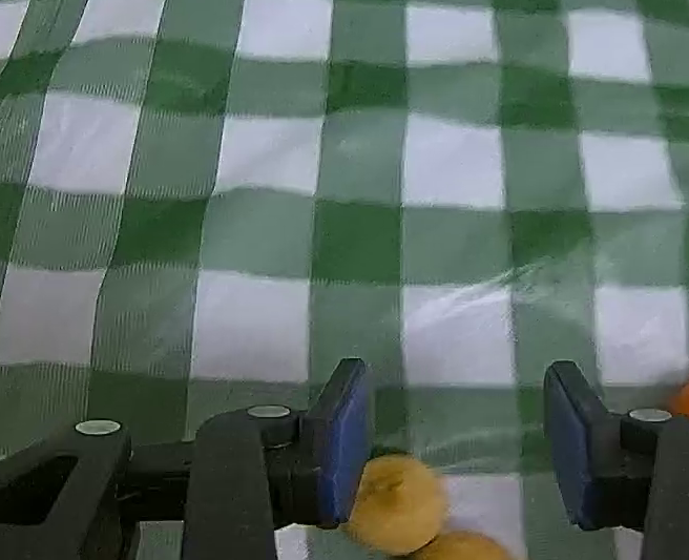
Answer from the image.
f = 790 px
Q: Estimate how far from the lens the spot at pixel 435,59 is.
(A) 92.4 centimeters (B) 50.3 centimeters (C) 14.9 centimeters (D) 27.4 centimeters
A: D
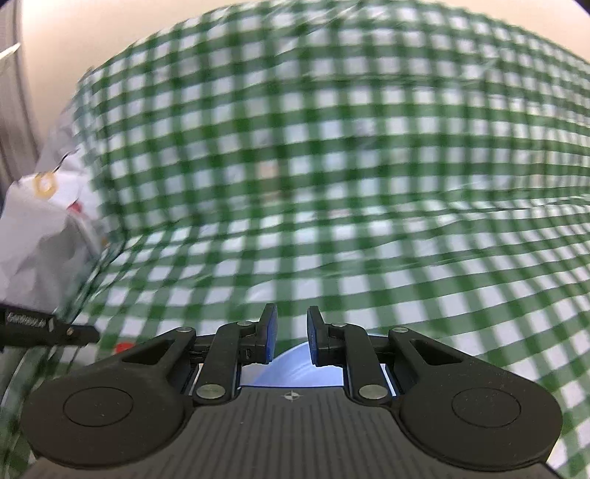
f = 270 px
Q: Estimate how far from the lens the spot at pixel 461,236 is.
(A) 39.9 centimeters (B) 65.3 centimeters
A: A
